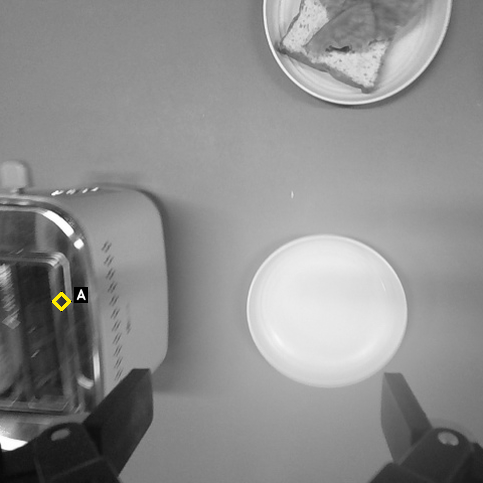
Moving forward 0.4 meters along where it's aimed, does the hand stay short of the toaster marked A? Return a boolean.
False
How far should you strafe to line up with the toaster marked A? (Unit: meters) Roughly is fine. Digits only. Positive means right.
-0.20
